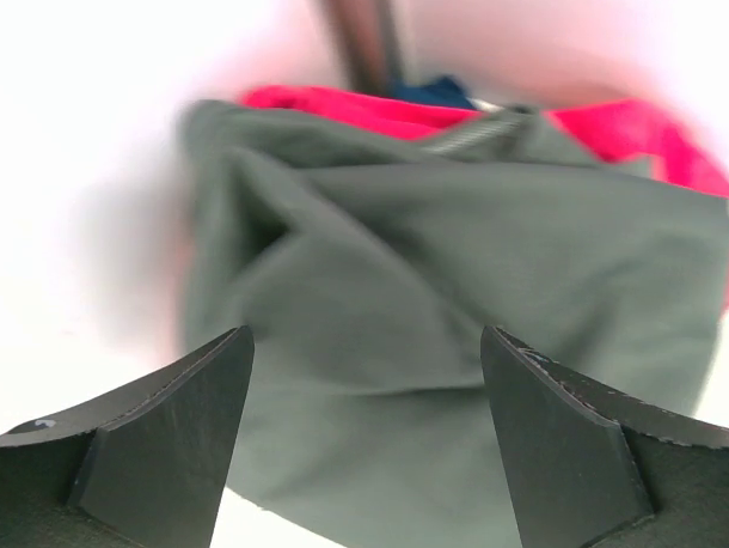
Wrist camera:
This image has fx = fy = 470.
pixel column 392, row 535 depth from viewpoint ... 0.195 meters
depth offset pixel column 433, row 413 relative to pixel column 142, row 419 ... 0.107 meters
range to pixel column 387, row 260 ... 0.164 meters
